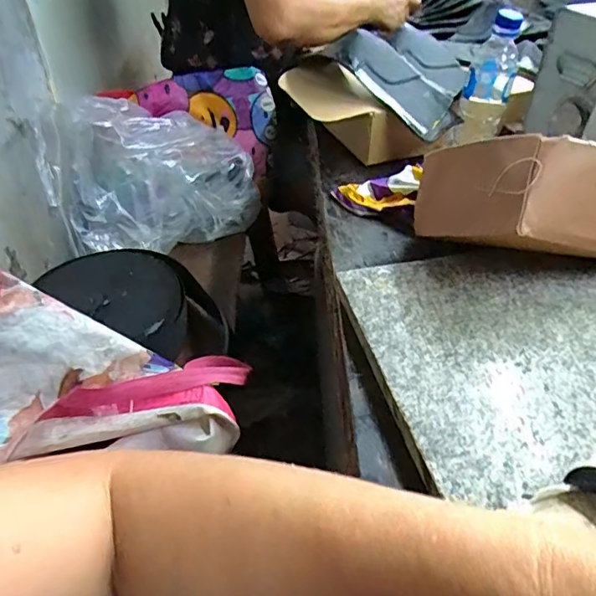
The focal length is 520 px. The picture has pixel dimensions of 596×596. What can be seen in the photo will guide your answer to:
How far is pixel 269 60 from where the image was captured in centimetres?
102.9

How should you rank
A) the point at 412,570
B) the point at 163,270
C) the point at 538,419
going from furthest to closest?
the point at 163,270, the point at 538,419, the point at 412,570

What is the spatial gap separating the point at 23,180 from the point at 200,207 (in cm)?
30.5

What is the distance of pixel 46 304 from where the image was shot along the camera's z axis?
1.854 ft

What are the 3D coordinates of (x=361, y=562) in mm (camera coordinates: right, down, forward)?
(26, 110, 214)

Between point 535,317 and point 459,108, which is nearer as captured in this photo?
point 535,317

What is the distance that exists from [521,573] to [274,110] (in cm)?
98.0

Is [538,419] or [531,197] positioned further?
[531,197]

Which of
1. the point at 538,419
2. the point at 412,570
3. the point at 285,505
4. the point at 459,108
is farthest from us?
the point at 459,108

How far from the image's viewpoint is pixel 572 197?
0.43 meters

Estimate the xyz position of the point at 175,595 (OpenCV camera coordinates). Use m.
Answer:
(-0.059, 0.142, 0.248)

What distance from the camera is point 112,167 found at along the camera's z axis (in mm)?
873

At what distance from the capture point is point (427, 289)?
0.48m

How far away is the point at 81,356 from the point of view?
590 millimetres

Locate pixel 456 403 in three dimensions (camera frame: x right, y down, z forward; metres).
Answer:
(0.119, 0.079, 0.388)

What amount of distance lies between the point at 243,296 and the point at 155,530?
4.576ft

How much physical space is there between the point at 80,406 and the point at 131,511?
31.0cm

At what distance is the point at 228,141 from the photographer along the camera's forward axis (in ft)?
3.38

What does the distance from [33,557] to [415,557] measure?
0.16 meters

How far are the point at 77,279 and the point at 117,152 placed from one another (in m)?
0.23

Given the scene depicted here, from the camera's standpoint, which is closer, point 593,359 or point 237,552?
point 237,552

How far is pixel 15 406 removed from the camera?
0.56m

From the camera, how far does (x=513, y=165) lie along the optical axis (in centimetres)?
43.1
